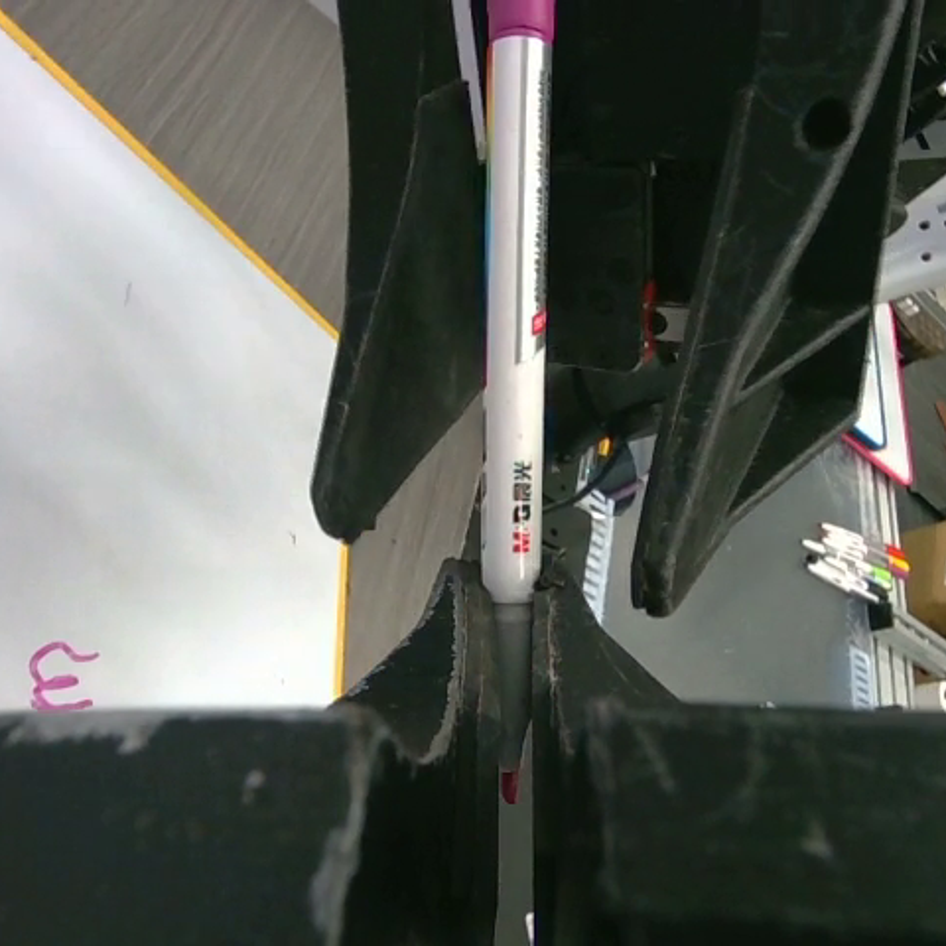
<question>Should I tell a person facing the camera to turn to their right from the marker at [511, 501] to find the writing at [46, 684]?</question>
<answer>yes</answer>
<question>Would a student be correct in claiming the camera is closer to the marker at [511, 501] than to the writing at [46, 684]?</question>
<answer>yes</answer>
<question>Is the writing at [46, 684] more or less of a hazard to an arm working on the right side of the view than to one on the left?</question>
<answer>less</answer>
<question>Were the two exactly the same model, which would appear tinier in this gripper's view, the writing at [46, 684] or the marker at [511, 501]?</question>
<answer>the writing</answer>
